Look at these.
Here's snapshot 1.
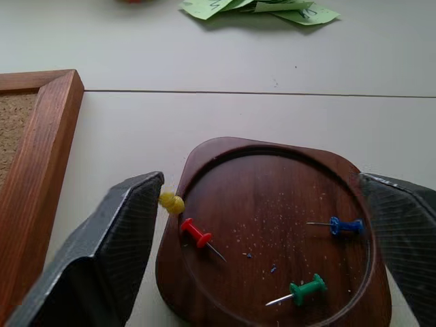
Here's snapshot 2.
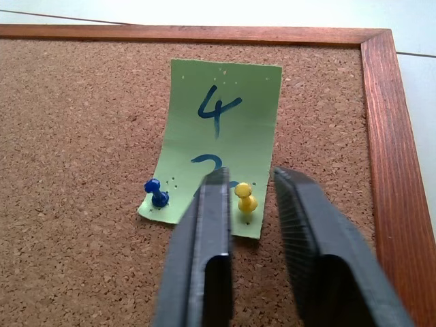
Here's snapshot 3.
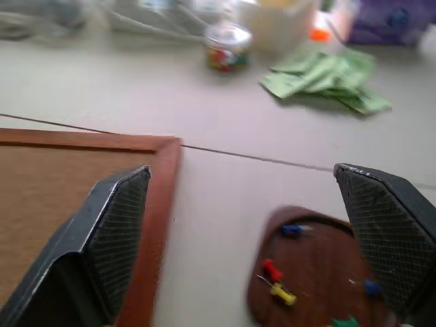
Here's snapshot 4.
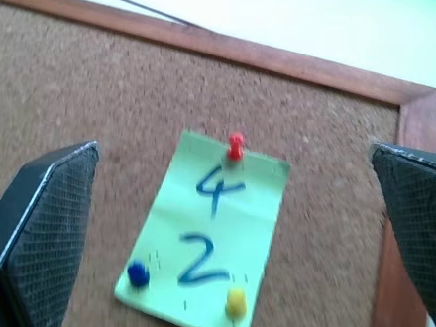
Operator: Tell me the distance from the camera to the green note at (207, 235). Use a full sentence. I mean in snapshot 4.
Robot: The camera is separated from the green note at (207, 235) by 160 millimeters.
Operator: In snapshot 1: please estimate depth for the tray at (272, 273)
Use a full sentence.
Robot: The distance from the camera to the tray at (272, 273) is 143 millimeters.
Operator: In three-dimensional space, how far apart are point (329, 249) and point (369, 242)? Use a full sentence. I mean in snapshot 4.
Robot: In the real scene, point (329, 249) and point (369, 242) are separated by 17 millimeters, point to point.
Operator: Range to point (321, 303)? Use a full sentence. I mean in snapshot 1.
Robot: The distance between the lens and point (321, 303) is 134 millimeters.
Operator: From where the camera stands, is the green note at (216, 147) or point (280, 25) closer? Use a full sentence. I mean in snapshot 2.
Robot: In the depth comparison of the green note at (216, 147) and point (280, 25), the closer one is the green note at (216, 147).
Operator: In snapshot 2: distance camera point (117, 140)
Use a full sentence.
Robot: The distance from the camera to point (117, 140) is 139 millimeters.
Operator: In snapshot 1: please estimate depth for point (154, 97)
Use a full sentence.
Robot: The range from the camera to point (154, 97) is 212 millimeters.
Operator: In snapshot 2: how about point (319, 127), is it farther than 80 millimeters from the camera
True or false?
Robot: True
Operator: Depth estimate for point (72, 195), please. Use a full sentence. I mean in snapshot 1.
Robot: The distance from the camera to point (72, 195) is 161 millimeters.
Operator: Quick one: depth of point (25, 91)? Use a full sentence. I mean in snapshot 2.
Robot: Seen from the camera, point (25, 91) lies at a depth of 175 millimeters.
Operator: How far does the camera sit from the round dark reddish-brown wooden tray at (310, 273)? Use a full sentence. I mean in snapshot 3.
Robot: The camera sees the round dark reddish-brown wooden tray at (310, 273) at a depth of 171 millimeters.
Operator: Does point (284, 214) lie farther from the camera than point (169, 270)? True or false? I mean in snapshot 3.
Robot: True
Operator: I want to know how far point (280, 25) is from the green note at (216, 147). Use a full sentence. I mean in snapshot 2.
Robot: The direct distance between point (280, 25) and the green note at (216, 147) works out to 108 millimeters.
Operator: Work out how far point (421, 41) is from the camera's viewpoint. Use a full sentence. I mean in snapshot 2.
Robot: The camera is separated from point (421, 41) by 160 millimeters.
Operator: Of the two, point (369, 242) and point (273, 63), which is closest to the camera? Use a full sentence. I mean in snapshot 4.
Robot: When point (369, 242) and point (273, 63) are compared by distance to the camera, the closer is point (369, 242).
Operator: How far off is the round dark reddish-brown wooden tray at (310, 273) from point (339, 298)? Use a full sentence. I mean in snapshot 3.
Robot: As the crow flies, point (339, 298) to the round dark reddish-brown wooden tray at (310, 273) is 21 millimeters.
